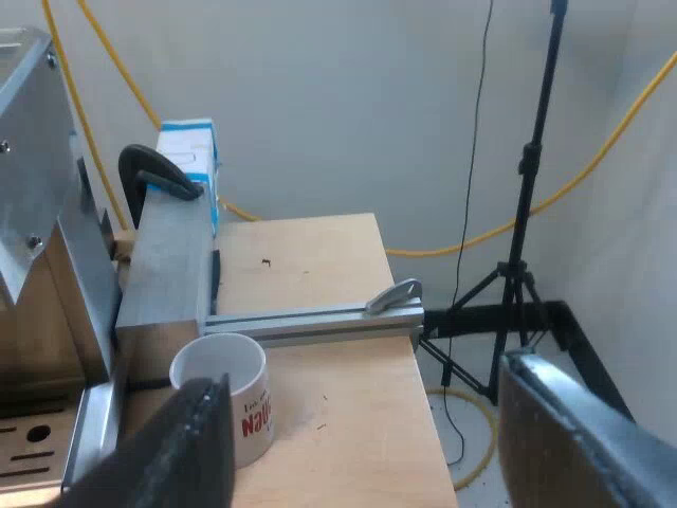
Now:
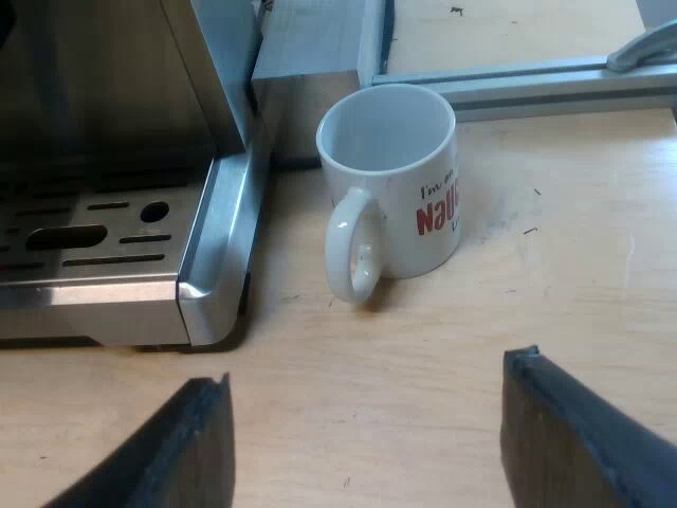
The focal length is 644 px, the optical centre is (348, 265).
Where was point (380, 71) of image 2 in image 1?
[211, 311]
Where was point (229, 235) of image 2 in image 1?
[100, 447]
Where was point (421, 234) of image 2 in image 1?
[245, 436]
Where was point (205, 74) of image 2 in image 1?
[85, 329]
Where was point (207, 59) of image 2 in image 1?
[88, 319]
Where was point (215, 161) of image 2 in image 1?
[86, 390]
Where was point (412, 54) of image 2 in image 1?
[234, 295]
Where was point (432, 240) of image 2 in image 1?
[253, 439]
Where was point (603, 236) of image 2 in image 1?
[368, 427]
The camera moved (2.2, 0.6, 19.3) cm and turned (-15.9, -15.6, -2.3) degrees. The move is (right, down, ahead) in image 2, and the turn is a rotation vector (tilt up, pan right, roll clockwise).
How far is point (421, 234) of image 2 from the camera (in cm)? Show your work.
Match in image 1: (245, 436)
Lens distortion: small
Without the rotation = (245, 436) rotated by (15.9, 15.6, 2.3) degrees = (420, 251)
Disparity in y = 251 - 234 = 17 px
Pixels from centre = 251 - 265 = -14 px
Depth = (focal length · move down - pixels from centre · move ahead) / disparity = (644 · 0.6 - (-14) · 19.3) / 17 = (386.4 - (-270.2)) / 17 = 656.6 / 17 = 38.6 cm
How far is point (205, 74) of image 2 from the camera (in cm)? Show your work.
Match in image 1: (85, 329)
Lens distortion: small
Without the rotation = (85, 329) rotated by (15.9, 15.6, 2.3) degrees = (274, 143)
Disparity in x = 274 - 205 = 69 px
Pixels from centre = 274 - 348 = -74 px
Depth = (focal length · move right - pixels from centre · move ahead) / disparity = (644 · 2.2 - (-74) · 19.3) / 69 = (1416.8 - (-1428.2)) / 69 = 2845 / 69 = 41.2 cm
